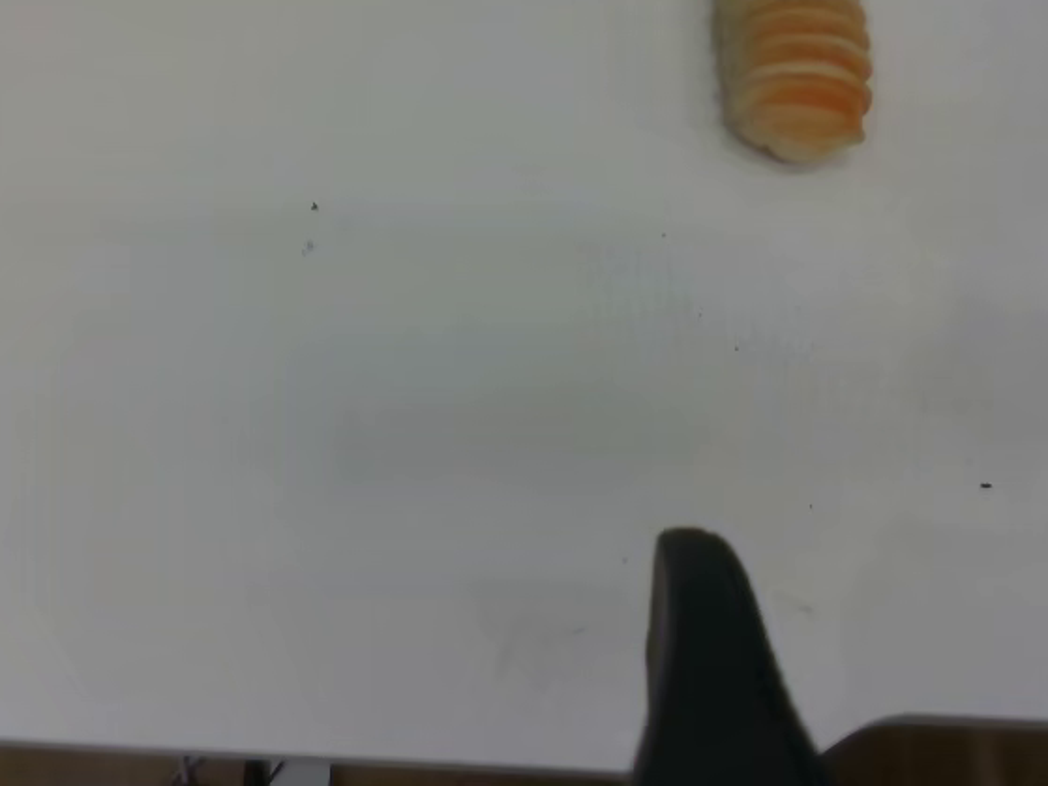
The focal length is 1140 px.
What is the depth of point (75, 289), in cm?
49.4
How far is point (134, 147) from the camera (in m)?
0.526
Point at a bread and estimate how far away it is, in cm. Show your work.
Location: (790, 21)
Opposite edges: (713, 35), (865, 14)
Span in the image = √((865 - 713)² + (35 - 14)²) = 153 px
Actual span ≈ 6.9 cm
Distance from the camera = focal length · actual span / span in the image = 1140 · 6.9 / 153 = 51.4 cm
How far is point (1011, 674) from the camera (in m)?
0.423
